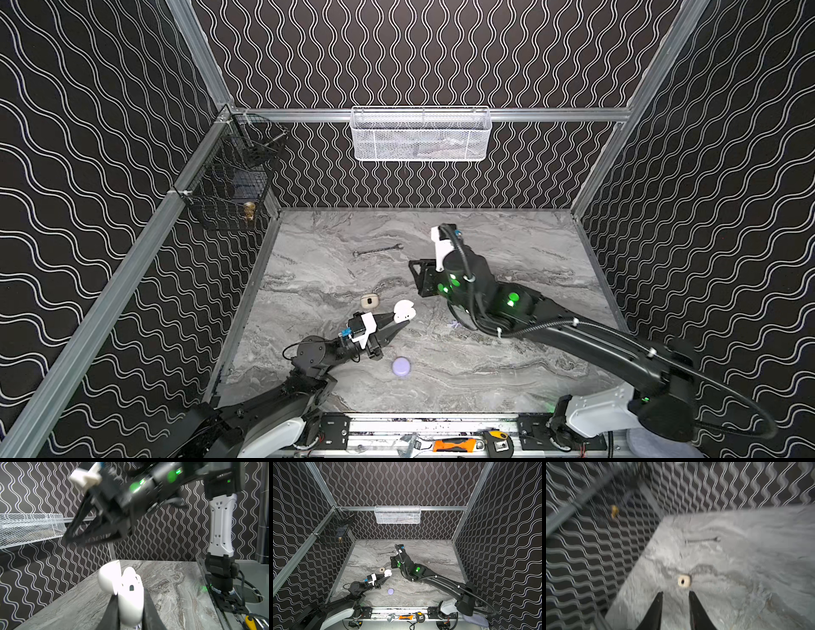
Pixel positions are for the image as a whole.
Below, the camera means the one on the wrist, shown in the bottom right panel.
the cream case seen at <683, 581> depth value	391 mm
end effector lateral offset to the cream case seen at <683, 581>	right: 37 mm
